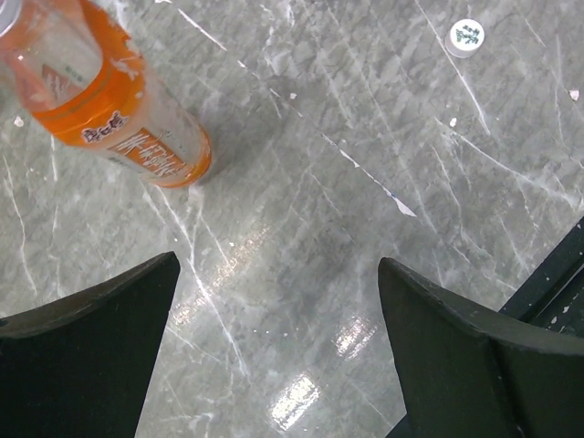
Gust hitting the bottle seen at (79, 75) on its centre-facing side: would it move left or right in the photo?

left

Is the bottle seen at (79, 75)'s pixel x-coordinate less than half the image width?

yes

